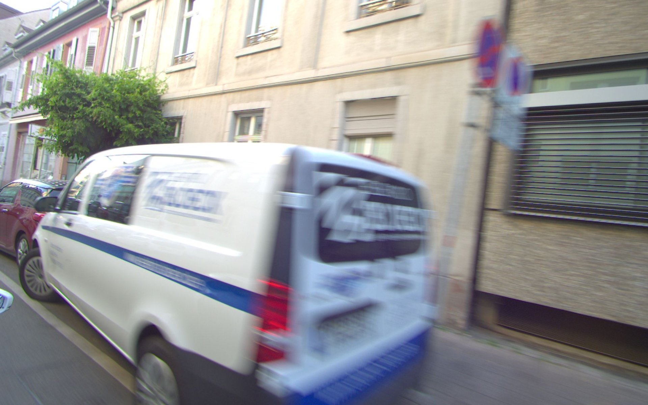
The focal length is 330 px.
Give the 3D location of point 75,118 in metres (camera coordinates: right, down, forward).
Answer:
(-6.08, -2.19, 8.11)

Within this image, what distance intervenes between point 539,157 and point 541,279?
1.63m

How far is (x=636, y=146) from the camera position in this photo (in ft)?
12.9

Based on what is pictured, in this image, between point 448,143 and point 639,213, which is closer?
point 639,213

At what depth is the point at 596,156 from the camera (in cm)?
427

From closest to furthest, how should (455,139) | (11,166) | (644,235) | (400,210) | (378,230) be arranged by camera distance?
(378,230)
(400,210)
(644,235)
(455,139)
(11,166)

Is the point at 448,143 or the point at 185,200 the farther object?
the point at 448,143

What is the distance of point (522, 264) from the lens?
4.46 m

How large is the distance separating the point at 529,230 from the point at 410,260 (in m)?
3.01

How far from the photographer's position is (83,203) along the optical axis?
321 cm

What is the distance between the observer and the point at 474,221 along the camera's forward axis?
4.85m

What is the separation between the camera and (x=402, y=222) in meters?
2.25

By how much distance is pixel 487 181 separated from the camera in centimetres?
500

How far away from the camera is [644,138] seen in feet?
12.6

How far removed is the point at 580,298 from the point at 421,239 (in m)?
3.01

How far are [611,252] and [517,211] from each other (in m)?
1.08

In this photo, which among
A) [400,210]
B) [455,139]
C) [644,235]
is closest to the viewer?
[400,210]

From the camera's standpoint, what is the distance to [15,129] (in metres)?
18.7

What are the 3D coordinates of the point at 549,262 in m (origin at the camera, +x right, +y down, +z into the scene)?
(2.88, 0.63, 4.29)

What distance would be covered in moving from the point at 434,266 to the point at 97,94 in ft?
29.1

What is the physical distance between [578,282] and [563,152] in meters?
1.61

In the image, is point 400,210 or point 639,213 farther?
point 639,213

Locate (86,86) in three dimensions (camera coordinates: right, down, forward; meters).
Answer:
(-6.23, -3.15, 8.69)
